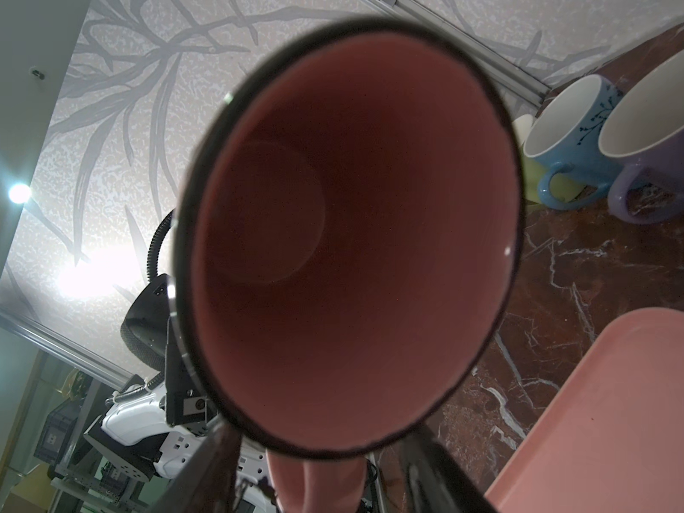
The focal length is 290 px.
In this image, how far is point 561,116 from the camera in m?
0.353

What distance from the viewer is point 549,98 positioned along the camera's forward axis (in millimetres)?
575

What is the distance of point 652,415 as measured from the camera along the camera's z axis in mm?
229

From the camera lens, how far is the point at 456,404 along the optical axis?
0.410m

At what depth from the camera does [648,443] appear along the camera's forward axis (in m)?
0.223

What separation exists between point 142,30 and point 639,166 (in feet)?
2.772

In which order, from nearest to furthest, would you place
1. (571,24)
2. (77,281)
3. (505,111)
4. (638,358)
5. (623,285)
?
(505,111)
(638,358)
(623,285)
(571,24)
(77,281)

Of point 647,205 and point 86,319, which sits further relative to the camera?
point 86,319

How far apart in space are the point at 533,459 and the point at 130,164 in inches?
33.21

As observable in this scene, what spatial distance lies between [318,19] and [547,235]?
58.8cm

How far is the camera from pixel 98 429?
356mm

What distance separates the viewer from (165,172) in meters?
0.640

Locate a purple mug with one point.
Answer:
[671, 132]

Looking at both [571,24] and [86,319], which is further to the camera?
[86,319]

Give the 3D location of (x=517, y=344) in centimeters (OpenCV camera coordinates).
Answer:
(21.1, 9.9, 36.9)

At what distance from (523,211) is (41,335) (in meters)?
1.020

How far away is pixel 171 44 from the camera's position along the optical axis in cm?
60.1

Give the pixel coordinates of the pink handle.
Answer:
[307,484]

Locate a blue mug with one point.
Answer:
[569,132]

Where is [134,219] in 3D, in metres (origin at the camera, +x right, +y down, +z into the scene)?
(-0.501, -0.082, 0.651)
